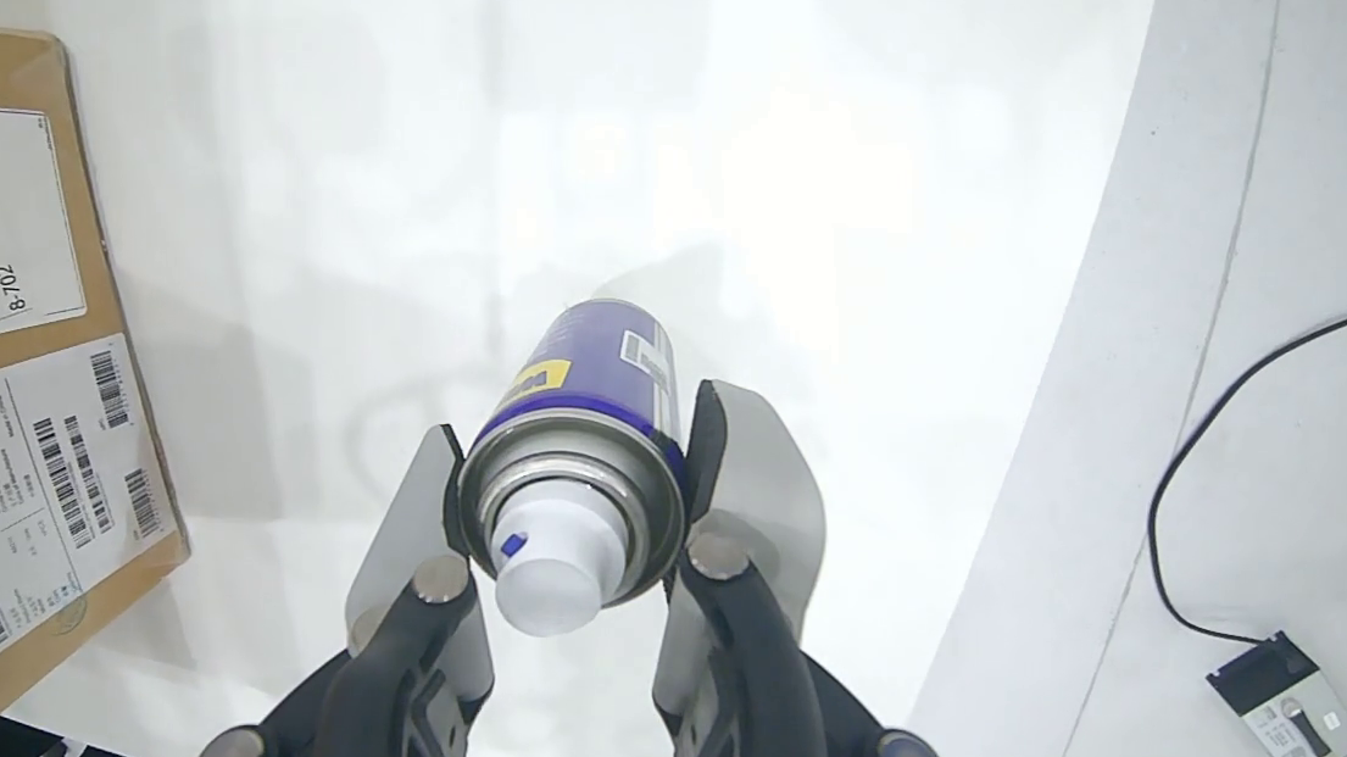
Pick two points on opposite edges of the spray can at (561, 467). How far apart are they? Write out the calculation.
Real size ≈ 3.9 cm
Endpoints: (460, 476), (681, 458)
Apparent size = sqrt((681 - 460)^2 + (476 - 458)^2) = 222 px
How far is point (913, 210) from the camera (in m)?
0.177
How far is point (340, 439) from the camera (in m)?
0.249
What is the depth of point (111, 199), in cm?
22.4
